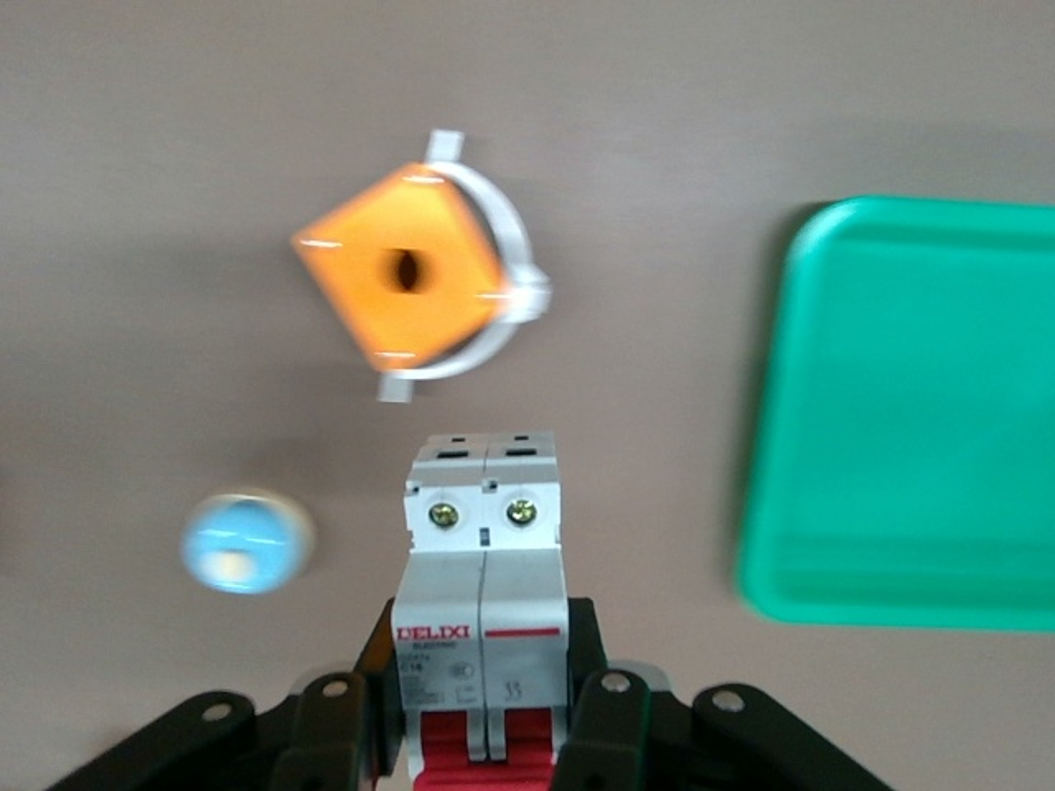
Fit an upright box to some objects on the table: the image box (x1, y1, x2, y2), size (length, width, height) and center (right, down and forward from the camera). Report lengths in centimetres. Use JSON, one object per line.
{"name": "orange and white part", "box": [292, 130, 551, 402], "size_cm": [12.3, 10.9, 6.4], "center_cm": [-5.7, -6.0, 33.7]}
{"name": "blue round cap", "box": [183, 494, 313, 595], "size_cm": [6.9, 5.0, 4.1], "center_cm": [-16.8, 8.6, 38.6]}

